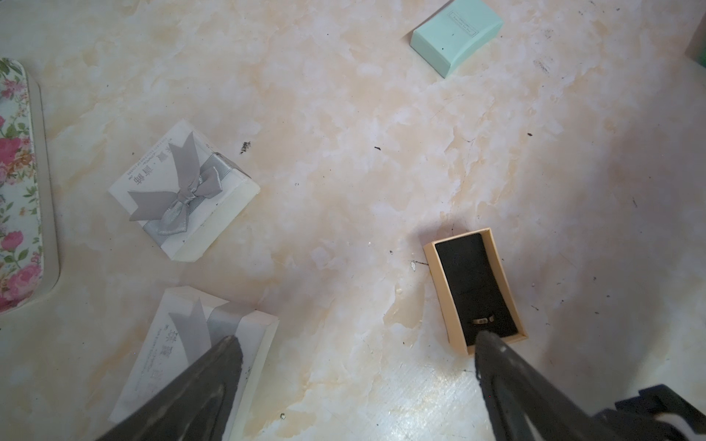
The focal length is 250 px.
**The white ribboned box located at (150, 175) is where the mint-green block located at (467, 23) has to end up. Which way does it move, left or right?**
left

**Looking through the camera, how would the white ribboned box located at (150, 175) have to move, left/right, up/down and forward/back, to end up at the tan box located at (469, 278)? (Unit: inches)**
9.4 inches to the right, 2.9 inches down, 0.5 inches forward

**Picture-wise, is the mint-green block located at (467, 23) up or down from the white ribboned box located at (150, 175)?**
up

